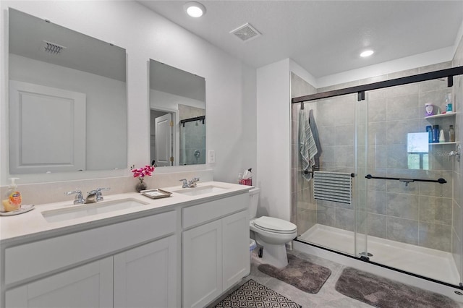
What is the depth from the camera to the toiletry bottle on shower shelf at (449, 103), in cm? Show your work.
Edges: (449, 92), (449, 112)
Real size across the line of sight ~ 20.7 cm
Size in the image = 112 - 92 = 20 px
Focal length ~ 210 px
Distance from the camera = focal length * real size / size in the image = 210 * 20.7 / 20 = 217.3 cm
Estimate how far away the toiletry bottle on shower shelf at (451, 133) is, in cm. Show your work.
Edges: (452, 124), (451, 142)
Real size across the line of sight ~ 17.6 cm
Size in the image = sqrt((452 - 451)**2 + (142 - 124)**2) = 18 px
Distance from the camera = focal length * real size / size in the image = 210 * 17.6 / 18 = 205.3 cm
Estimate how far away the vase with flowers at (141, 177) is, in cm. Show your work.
Edges: (145, 165), (145, 190)
Real size across the line of sight ~ 19.0 cm
Size in the image = 190 - 165 = 25 px
Distance from the camera = focal length * real size / size in the image = 210 * 19.0 / 25 = 159.6 cm
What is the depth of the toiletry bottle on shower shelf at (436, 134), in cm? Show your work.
Edges: (436, 124), (435, 142)
Real size across the line of sight ~ 18.9 cm
Size in the image = sqrt((436 - 435)**2 + (142 - 124)**2) = 18 px
Distance from the camera = focal length * real size / size in the image = 210 * 18.9 / 18 = 220.5 cm
